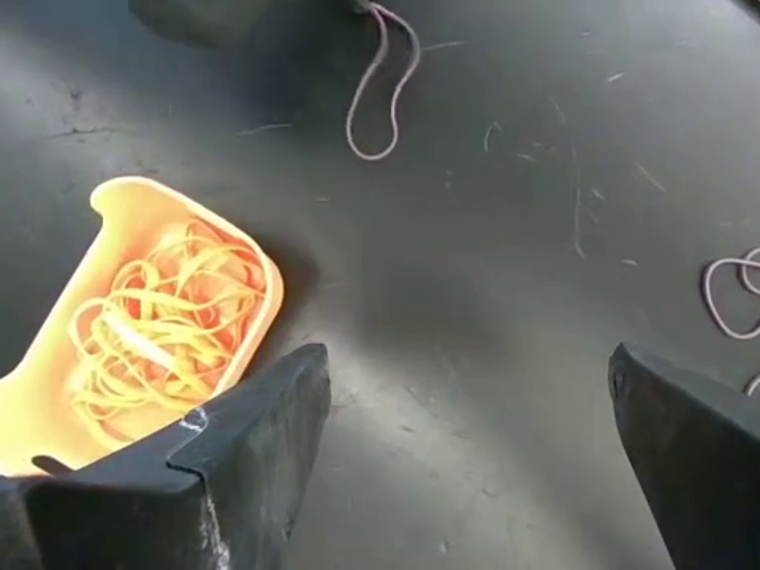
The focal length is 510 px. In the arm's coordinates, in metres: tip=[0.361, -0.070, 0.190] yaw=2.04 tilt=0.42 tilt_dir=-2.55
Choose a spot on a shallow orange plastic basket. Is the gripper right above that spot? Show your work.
Shallow orange plastic basket: at (22, 426)
Where the gripper would land: (467, 335)
Gap right in the picture ≈ -0.229 m
Gap up in the picture ≈ -0.047 m
Picture right, in the arm's axes = (cos(yaw), sin(yaw)) = (cos(2.04), sin(2.04)) = (-0.452, 0.892)
Picture up, in the arm's axes = (-sin(yaw), cos(yaw)) = (-0.892, -0.452)
Move = gap right × picture right + gap up × picture up = -0.229 × (-0.452, 0.892) + (-0.047) × (-0.892, -0.452) = (0.145, -0.183) m
New position = tip + move = (0.361, -0.070) + (0.145, -0.183) = (0.506, -0.253) m
Distance to move = √(0.145² + (-0.183)²) = 0.233 m
Lined up (within 0.02 m)? 0.233 ≥ 0.02, so no
